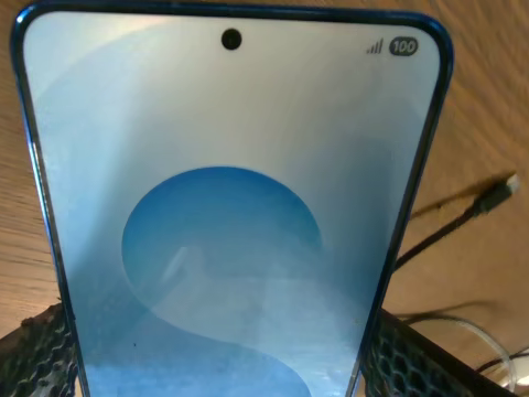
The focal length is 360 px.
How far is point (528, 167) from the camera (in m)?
0.196
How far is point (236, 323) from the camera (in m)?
0.087
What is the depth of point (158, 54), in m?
0.061
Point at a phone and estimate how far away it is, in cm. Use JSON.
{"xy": [230, 120], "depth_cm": 6.5}
